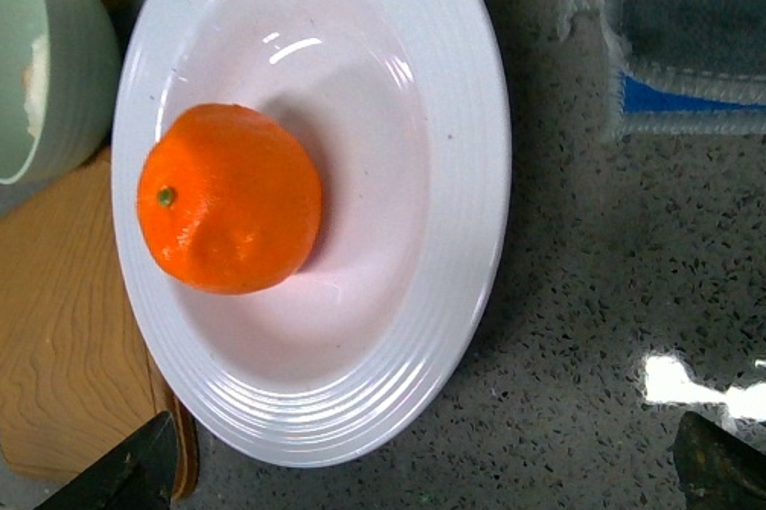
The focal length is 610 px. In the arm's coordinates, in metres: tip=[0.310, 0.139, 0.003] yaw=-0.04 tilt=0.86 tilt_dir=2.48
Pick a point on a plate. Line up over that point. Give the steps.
Plate: pixel (340, 26)
Going straight down, the gripper lands at: (635, 355)
Error right in the picture: about -0.108 m
Error up in the picture: about 0.114 m
Picture right, in the arm's axes = (cos(yaw), sin(yaw)) = (cos(-0.04), sin(-0.04)) = (0.999, -0.040)
Picture up, in the arm's axes = (-sin(yaw), cos(yaw)) = (0.040, 0.999)
Move = error right * picture right + error up * picture up = -0.108 * (0.999, -0.040) + 0.114 * (0.040, 0.999) = (-0.103, 0.118) m
Goal = tip + move = (0.310, 0.139) + (-0.103, 0.118) = (0.207, 0.257) m
Length of the move = sqrt((-0.103)^2 + 0.118^2) = 0.157 m
Lined up already (within 0.02 m)? 0.157 >= 0.02, so no
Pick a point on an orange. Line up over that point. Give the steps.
Orange: pixel (229, 197)
Going straight down, the gripper lands at: (635, 355)
Error right in the picture: about -0.122 m
Error up in the picture: about 0.047 m
Picture right, in the arm's axes = (cos(yaw), sin(yaw)) = (cos(-0.04), sin(-0.04)) = (0.999, -0.040)
Picture up, in the arm's axes = (-sin(yaw), cos(yaw)) = (0.040, 0.999)
Move = error right * picture right + error up * picture up = -0.122 * (0.999, -0.040) + 0.047 * (0.040, 0.999) = (-0.120, 0.052) m
Goal = tip + move = (0.310, 0.139) + (-0.120, 0.052) = (0.190, 0.191) m
Length of the move = sqrt((-0.120)^2 + 0.052^2) = 0.131 m
Lined up already (within 0.02 m)? 0.131 >= 0.02, so no
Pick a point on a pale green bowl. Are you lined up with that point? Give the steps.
Pale green bowl: pixel (63, 2)
Going straight down, the gripper lands at: (635, 355)
Error right in the picture: about -0.268 m
Error up in the picture: about 0.153 m
Picture right, in the arm's axes = (cos(yaw), sin(yaw)) = (cos(-0.04), sin(-0.04)) = (0.999, -0.040)
Picture up, in the arm's axes = (-sin(yaw), cos(yaw)) = (0.040, 0.999)
Move = error right * picture right + error up * picture up = -0.268 * (0.999, -0.040) + 0.153 * (0.040, 0.999) = (-0.262, 0.164) m
Goal = tip + move = (0.310, 0.139) + (-0.262, 0.164) = (0.048, 0.303) m
Length of the move = sqrt((-0.262)^2 + 0.164^2) = 0.309 m
Lined up (within 0.02 m)? 0.309 >= 0.02, so no
